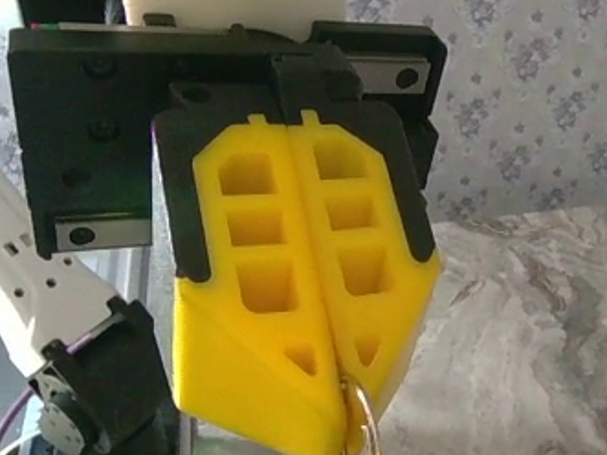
**Question:** What depth does the camera see the point at column 134, row 367 at?
**Answer:** 0.468 m

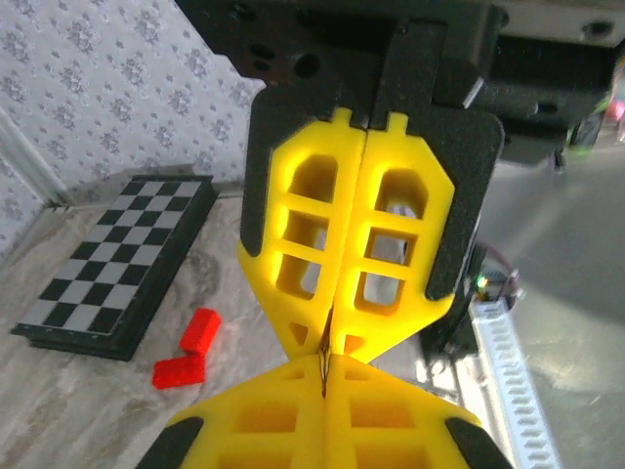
**Question:** What depth does the camera see the point at column 188, row 206 at?
**Answer:** 0.677 m

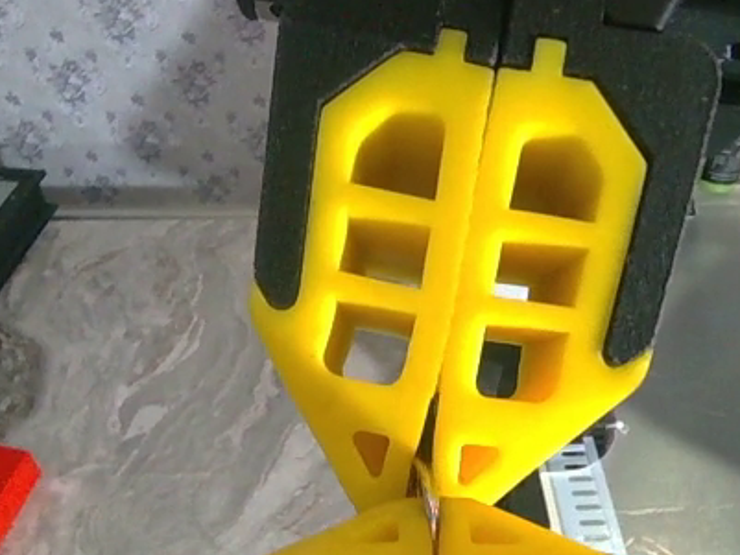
**Question:** What depth does the camera see the point at column 547, row 54 at?
**Answer:** 0.085 m

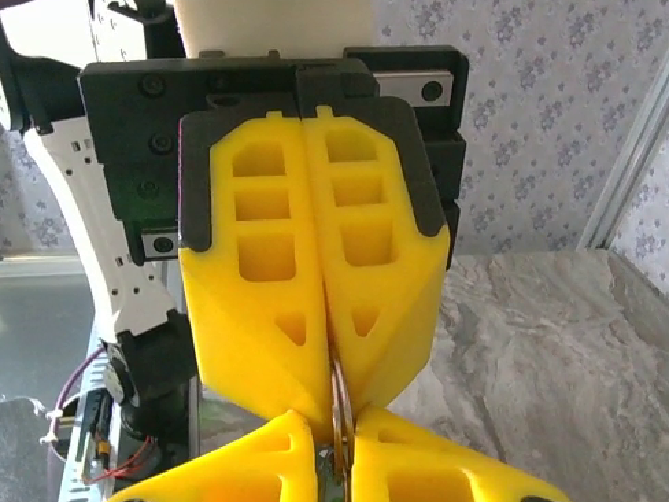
**Question:** What depth does the camera see the point at column 599, row 48 at?
**Answer:** 0.774 m

